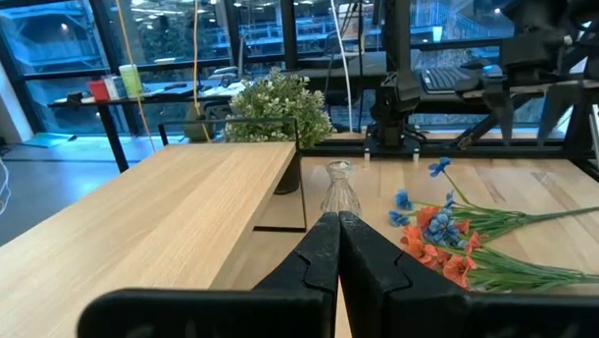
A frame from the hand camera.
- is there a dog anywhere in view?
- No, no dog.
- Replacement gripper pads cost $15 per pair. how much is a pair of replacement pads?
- A pair of replacement pads costs $15.
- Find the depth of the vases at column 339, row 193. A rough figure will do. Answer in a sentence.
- The depth at the vases at column 339, row 193 is 448mm.
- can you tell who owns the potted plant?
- I can't tell who owns the plant from a photo.
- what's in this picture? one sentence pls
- A robot gripper reaches over a wooden tabletop with a small glass vase, some orange and blue flowers lying beside it, a potted plant and other robot arms near large windows.
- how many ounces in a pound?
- There are 16 ounces in a pound.
